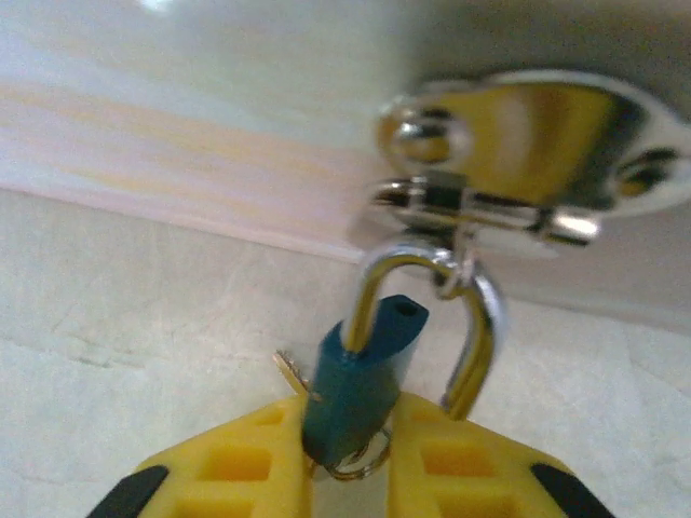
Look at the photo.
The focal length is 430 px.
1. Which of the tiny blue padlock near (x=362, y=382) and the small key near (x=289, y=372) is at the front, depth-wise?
The tiny blue padlock
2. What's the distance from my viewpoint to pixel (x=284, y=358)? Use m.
Approx. 0.100 meters
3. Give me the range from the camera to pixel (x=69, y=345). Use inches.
Approx. 4.0 inches
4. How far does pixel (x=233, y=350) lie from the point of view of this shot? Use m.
Approx. 0.101 meters
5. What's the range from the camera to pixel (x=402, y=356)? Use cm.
Approx. 7.1 centimeters
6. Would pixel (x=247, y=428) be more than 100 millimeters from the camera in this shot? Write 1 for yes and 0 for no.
0
